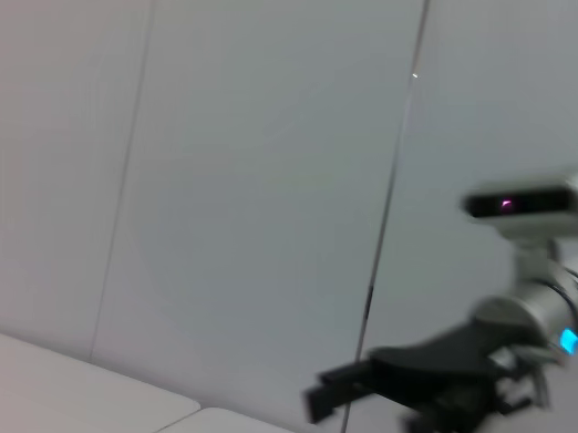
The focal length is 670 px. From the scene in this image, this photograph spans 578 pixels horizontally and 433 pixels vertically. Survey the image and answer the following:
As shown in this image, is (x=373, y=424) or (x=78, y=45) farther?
(x=78, y=45)

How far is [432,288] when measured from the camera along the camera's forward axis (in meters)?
0.834

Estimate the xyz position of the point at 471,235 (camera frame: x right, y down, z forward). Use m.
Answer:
(0.217, 0.022, 0.821)

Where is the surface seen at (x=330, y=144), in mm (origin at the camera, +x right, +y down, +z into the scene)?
(54, -93, 876)

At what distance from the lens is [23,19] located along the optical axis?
1.030m

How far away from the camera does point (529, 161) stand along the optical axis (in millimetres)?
803

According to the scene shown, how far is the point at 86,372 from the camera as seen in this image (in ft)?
3.061

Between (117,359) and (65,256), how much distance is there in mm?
174

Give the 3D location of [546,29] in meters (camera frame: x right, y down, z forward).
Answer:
(0.296, -0.217, 0.800)

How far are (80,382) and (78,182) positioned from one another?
29.5 cm

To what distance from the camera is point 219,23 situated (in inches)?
36.62

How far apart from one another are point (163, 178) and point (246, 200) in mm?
132

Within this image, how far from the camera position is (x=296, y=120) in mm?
892

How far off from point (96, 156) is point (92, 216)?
3.50 inches

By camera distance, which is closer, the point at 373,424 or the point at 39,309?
the point at 373,424

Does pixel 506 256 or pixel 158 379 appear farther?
pixel 158 379

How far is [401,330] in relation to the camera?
33.25 inches

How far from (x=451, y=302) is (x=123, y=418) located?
413 millimetres

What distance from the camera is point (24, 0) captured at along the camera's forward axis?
103.0cm

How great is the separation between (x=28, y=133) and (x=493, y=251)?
2.282 feet

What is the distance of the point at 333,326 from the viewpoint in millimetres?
871
